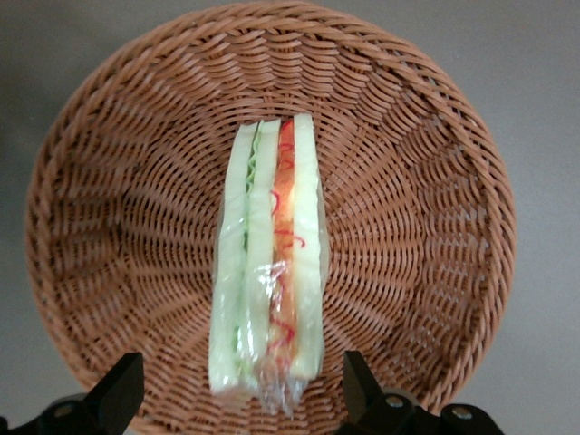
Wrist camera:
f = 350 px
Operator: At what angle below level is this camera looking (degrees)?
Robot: 79
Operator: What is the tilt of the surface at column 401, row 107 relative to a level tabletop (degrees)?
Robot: 62
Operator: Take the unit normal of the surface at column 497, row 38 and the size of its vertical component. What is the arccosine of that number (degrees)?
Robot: 0
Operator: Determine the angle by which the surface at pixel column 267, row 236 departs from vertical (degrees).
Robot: 45
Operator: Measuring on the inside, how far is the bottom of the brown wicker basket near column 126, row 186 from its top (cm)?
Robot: 5
